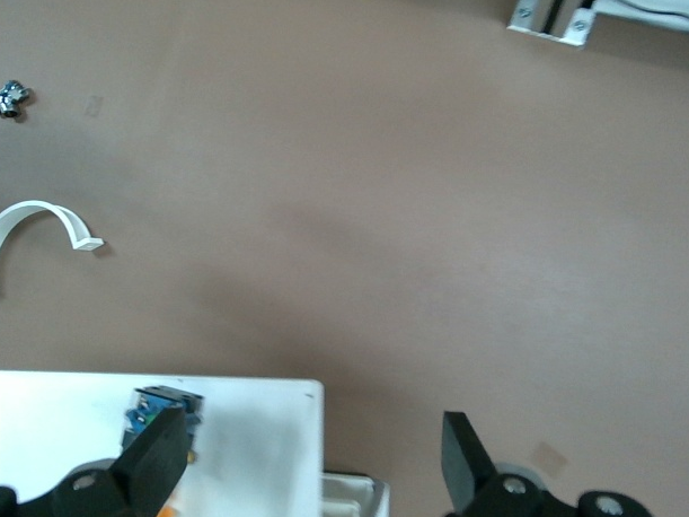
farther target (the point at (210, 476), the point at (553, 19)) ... The point at (553, 19).
